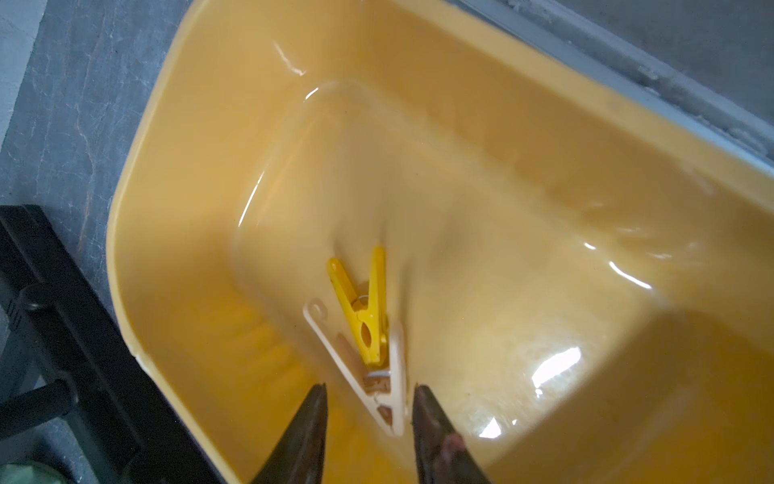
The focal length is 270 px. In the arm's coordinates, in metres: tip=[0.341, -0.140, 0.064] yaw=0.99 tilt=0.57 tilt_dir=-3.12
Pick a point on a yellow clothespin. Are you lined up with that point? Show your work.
Yellow clothespin: at (367, 313)
Spot straight below the gripper: (405, 348)
Gap right in the picture ≈ -0.018 m
Gap up in the picture ≈ 0.017 m
Picture right, in the arm's axes = (cos(yaw), sin(yaw)) = (cos(0.99), sin(0.99)) = (0.549, 0.836)
Picture up, in the arm's axes = (-sin(yaw), cos(yaw)) = (-0.836, 0.549)
Move = gap right · picture right + gap up · picture up = -0.018 · (0.549, 0.836) + 0.017 · (-0.836, 0.549) = (-0.024, -0.006) m
New position = tip + move = (0.341, -0.140) + (-0.024, -0.006) = (0.317, -0.146) m
Length of the move = √((-0.024)² + (-0.006)²) = 0.025 m
Lined up (within 0.02 m)? 0.025 ≥ 0.02, so no
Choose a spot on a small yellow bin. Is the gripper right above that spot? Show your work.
Small yellow bin: at (345, 126)
Spot straight below the gripper: (405, 348)
Gap right in the picture ≈ -0.034 m
Gap up in the picture ≈ 0.110 m
Picture right, in the arm's axes = (cos(yaw), sin(yaw)) = (cos(0.99), sin(0.99)) = (0.549, 0.836)
Picture up, in the arm's axes = (-sin(yaw), cos(yaw)) = (-0.836, 0.549)
Move = gap right · picture right + gap up · picture up = -0.034 · (0.549, 0.836) + 0.110 · (-0.836, 0.549) = (-0.111, 0.032) m
New position = tip + move = (0.341, -0.140) + (-0.111, 0.032) = (0.230, -0.108) m
Length of the move = √((-0.111)² + 0.032²) = 0.116 m
Lined up (within 0.02 m)? 0.116 ≥ 0.02, so no
